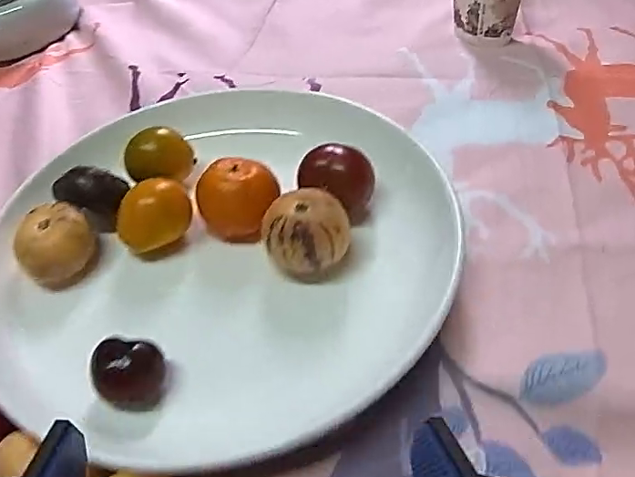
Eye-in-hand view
Q1. which way does the dark plum at column 128, row 373 move in the image to get to the striped fruit at column 306, row 234, up or down?
A1. up

Q2. Find the lidded white-green jar at column 23, row 13 in the image. Is the white plate at column 351, row 326 to the right or left of it?
A2. right

Q3. The dark plum at column 128, row 373 doesn't move. Which way, right or left, does the striped fruit at column 306, row 234 need to travel in the image to reach it?
A3. left

Q4. Benchmarked against the dark plum at column 128, row 373, is the lidded white-green jar at column 23, row 13 farther or closer from the viewer's standpoint?
A4. farther

Q5. The striped fruit at column 306, row 234 is where the lidded white-green jar at column 23, row 13 needs to go. Does it have to move closer to the camera or farther from the camera?
A5. closer

Q6. So the gripper opens to 7 centimetres. Is the dark plum at column 128, row 373 narrow enough for it? Return a boolean.
A6. True

